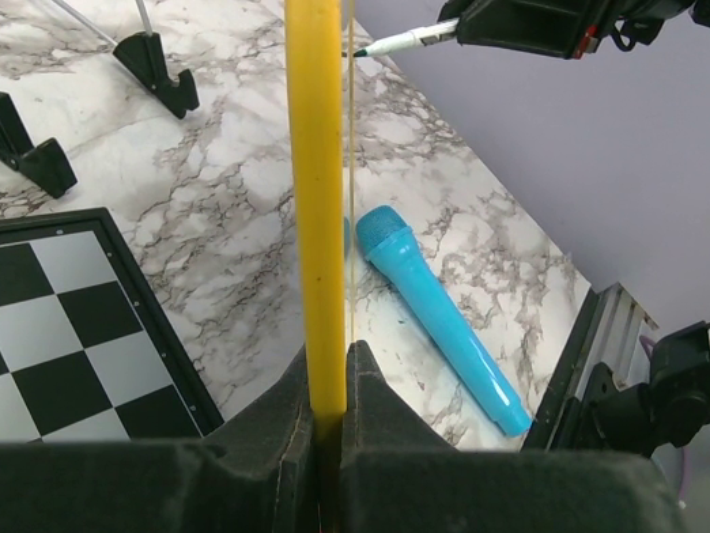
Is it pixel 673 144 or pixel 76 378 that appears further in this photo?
pixel 673 144

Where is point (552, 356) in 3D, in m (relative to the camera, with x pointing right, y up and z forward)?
(0.222, -0.102, 0.591)

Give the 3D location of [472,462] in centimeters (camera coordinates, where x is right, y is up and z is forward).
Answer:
(0.8, -1.3, 3.3)

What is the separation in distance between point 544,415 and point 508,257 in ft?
0.681

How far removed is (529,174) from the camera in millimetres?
792

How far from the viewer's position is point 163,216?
0.389 metres

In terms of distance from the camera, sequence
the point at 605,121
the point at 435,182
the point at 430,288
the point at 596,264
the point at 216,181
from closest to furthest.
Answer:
1. the point at 216,181
2. the point at 430,288
3. the point at 435,182
4. the point at 605,121
5. the point at 596,264

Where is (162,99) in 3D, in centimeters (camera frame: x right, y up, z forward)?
(-16.0, 13.8, 44.8)

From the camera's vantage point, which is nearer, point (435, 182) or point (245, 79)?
point (245, 79)

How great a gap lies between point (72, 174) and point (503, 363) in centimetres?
41.1

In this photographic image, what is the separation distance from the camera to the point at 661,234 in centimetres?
72.8

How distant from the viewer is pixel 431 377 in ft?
1.499

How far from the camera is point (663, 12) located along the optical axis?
0.356m

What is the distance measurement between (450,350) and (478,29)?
26.8cm

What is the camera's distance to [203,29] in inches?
21.71

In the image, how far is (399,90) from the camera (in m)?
0.741

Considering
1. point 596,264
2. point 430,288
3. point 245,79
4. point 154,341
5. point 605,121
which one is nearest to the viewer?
point 154,341

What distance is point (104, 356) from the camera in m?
0.286

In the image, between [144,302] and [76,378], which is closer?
[76,378]

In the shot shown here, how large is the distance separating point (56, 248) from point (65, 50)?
0.678 ft

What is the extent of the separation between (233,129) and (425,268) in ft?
0.704

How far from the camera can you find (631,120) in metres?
0.694

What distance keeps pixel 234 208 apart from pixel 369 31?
523 millimetres
